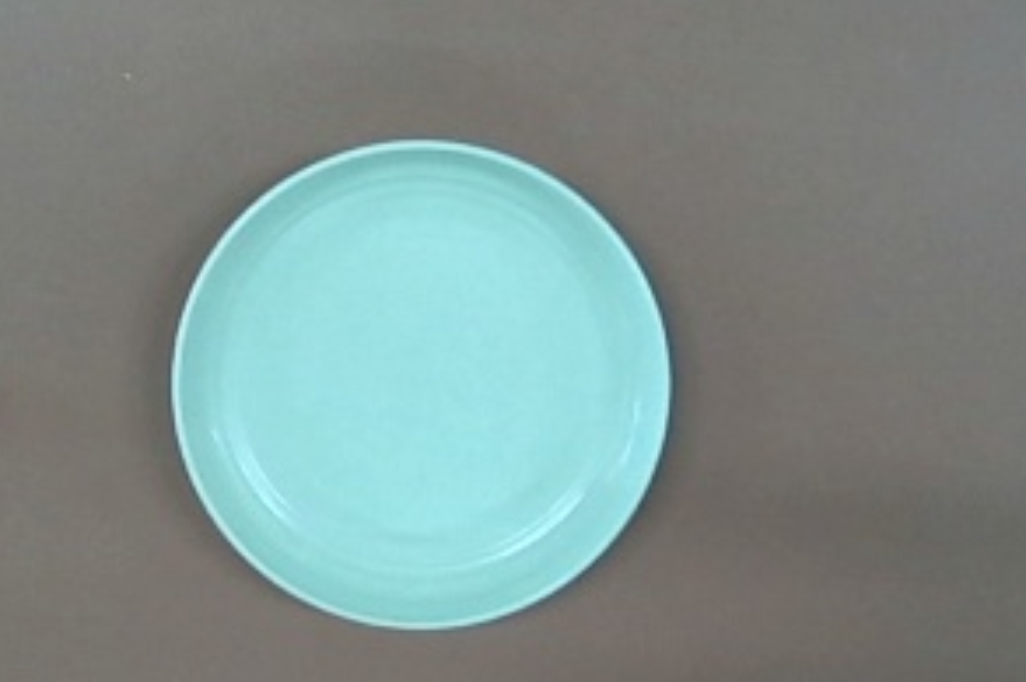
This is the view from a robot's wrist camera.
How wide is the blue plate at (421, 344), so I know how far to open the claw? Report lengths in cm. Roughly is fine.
20
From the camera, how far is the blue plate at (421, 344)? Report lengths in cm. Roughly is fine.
56
